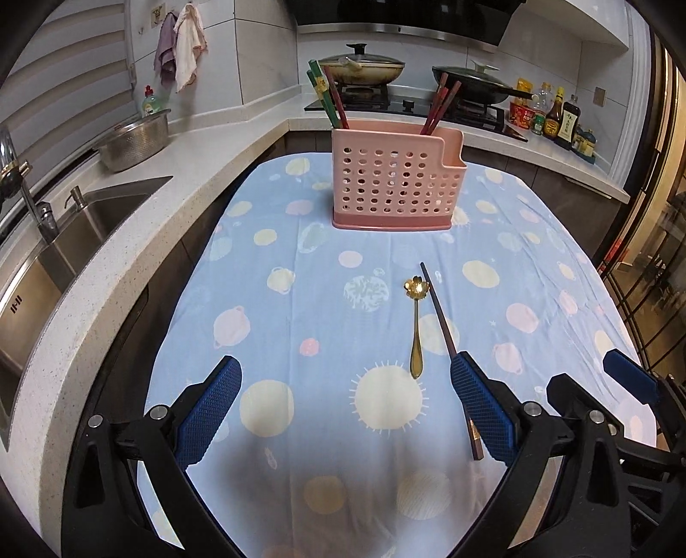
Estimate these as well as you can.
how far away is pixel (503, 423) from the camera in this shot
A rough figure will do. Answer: Looks like 0.06 meters.
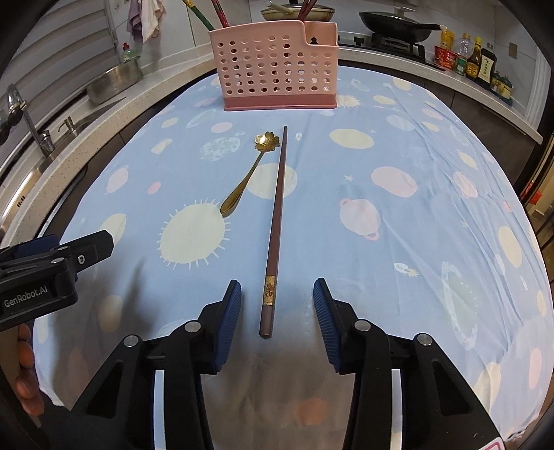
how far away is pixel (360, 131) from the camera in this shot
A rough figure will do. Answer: Looks like 0.24 meters.
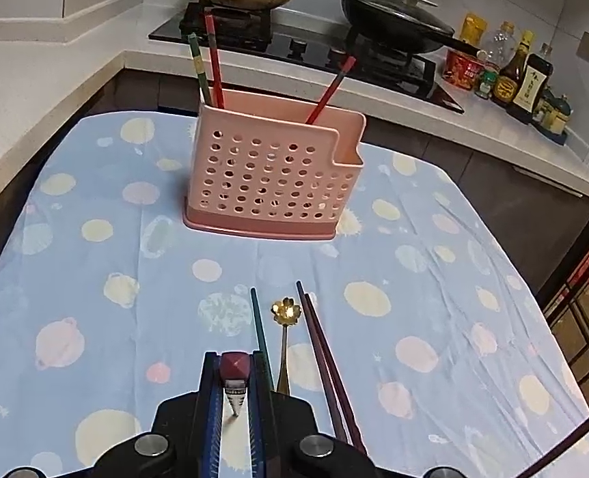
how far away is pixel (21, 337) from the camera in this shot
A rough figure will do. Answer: Looks like 0.29 meters.
